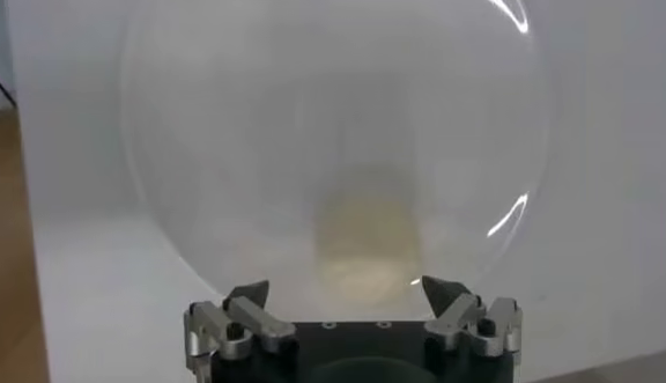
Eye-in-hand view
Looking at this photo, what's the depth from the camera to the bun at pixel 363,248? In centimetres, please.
29.7
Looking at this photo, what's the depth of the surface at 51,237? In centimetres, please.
24.6
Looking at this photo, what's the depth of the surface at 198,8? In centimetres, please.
24.7
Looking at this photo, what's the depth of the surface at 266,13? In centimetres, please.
26.3
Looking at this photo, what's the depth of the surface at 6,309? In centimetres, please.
92.5
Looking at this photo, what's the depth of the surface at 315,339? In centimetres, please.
15.3
